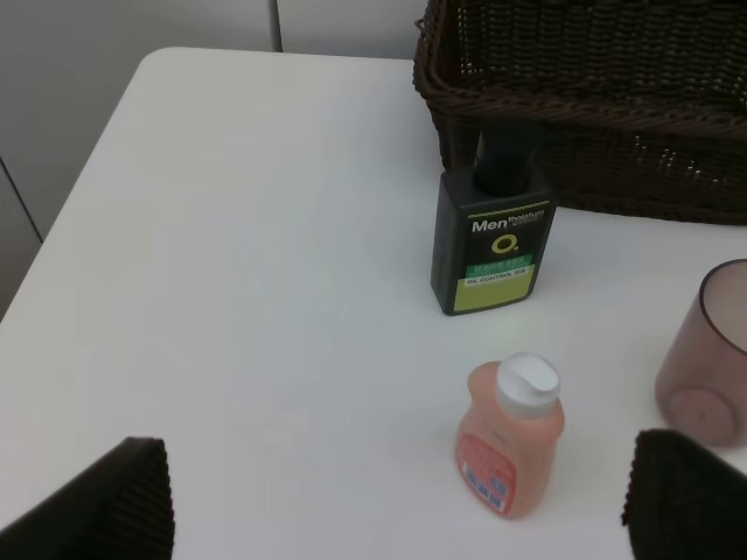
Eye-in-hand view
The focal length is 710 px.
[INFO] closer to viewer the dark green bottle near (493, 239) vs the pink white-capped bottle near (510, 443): pink white-capped bottle
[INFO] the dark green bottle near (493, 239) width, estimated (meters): 0.08
